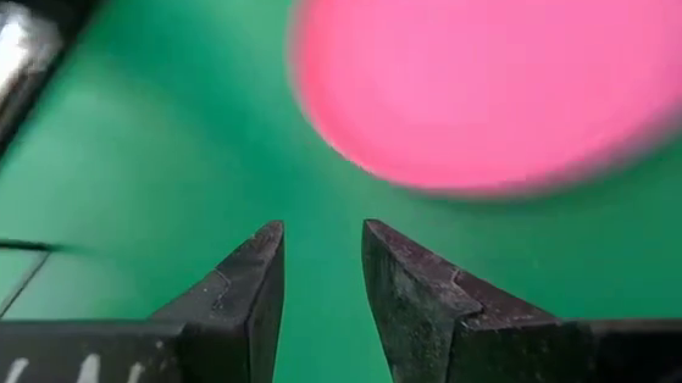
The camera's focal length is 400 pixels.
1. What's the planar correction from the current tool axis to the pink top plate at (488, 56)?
8.9 cm right / 4.1 cm up
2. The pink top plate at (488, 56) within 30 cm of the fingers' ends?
Yes
